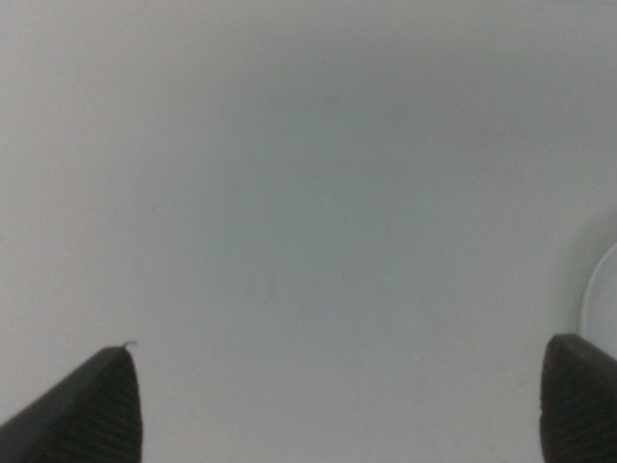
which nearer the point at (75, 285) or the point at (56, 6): The point at (75, 285)
